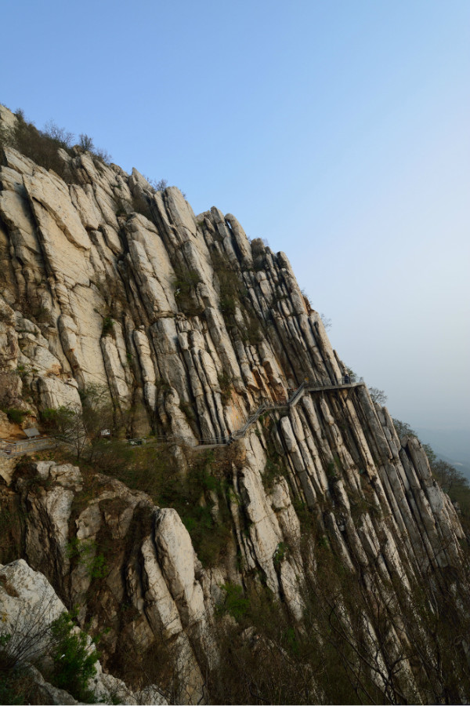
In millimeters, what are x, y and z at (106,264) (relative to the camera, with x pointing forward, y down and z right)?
(32062, -9489, -13875)

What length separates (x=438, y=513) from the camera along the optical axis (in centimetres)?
2905

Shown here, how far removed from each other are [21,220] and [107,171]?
23.5 m

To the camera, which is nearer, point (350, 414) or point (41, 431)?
point (41, 431)

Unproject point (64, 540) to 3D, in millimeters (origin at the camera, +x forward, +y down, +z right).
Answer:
(12812, 8039, -7331)

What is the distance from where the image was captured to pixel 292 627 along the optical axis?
53.3 ft

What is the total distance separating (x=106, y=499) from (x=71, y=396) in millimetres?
8957

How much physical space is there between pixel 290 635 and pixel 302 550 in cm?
622

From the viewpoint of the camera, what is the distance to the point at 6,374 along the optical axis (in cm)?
1791

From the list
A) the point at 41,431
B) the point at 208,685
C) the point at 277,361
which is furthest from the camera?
the point at 277,361

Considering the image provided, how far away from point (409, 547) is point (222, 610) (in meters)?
20.4

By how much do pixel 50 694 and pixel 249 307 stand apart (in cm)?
3553

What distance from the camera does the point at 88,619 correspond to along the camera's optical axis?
1187 cm

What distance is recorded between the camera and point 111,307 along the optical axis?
2997 cm

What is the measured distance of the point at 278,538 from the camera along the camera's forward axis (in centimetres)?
2092

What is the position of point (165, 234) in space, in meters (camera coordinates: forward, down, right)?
(38.81, -15.47, -9.04)

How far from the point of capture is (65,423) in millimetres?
17391

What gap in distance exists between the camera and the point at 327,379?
1319 inches

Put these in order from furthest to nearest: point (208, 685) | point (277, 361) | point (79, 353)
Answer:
1. point (277, 361)
2. point (79, 353)
3. point (208, 685)

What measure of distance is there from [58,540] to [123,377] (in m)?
15.1

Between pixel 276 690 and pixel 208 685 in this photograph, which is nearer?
pixel 276 690

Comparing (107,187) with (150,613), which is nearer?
(150,613)

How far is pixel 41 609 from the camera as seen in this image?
8484 millimetres
